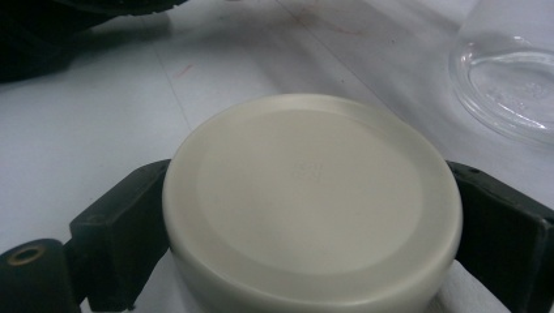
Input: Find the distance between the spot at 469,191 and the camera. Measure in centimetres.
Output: Around 7.3 centimetres.
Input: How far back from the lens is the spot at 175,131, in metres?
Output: Around 0.141 metres.
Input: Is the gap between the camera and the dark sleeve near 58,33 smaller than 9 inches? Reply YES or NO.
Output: YES.
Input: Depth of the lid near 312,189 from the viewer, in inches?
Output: Around 2.8 inches.
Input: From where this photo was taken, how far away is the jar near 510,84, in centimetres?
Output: Around 14.4 centimetres.
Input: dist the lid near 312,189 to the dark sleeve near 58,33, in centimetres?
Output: Around 17.0 centimetres.
